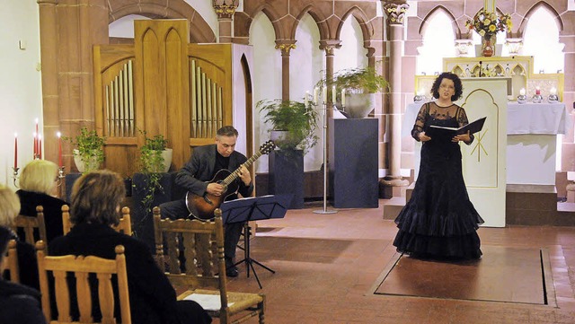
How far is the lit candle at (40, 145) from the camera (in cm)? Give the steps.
Endpoints: (40, 134), (40, 159)
True size ≈ 19.8 cm
Size in the image = 159 - 134 = 25 px
Focal length ≈ 780 px
Depth = focal length * true size / size in the image = 780 * 19.8 / 25 = 617.8 cm
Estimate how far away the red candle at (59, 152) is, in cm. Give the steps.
Endpoints: (59, 131), (60, 168)
True size ≈ 32.9 cm
Size in the image = sqrt((60 - 59)^2 + (168 - 131)^2) = 37 px
Depth = focal length * true size / size in the image = 780 * 32.9 / 37 = 693.6 cm
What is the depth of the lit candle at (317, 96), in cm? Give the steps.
Endpoints: (318, 87), (315, 104)
True size ≈ 21.8 cm
Size in the image = sqrt((318 - 315)^2 + (104 - 87)^2) = 17 px
Depth = focal length * true size / size in the image = 780 * 21.8 / 17 = 1000.2 cm
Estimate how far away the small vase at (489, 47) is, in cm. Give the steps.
Endpoints: (489, 34), (488, 57)
True size ≈ 28.2 cm
Size in the image = sqrt((489 - 488)^2 + (57 - 34)^2) = 23 px
Depth = focal length * true size / size in the image = 780 * 28.2 / 23 = 956.3 cm
